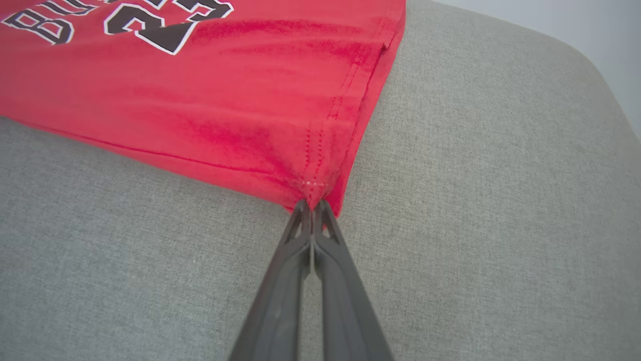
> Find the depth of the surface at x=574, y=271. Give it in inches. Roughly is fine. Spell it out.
Six inches
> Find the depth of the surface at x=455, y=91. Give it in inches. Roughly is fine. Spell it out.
Eight inches
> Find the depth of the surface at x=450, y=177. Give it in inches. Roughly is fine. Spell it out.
Seven inches
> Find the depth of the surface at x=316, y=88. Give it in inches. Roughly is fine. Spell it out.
Seven inches
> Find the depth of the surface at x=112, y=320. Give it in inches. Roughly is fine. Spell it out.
Five inches
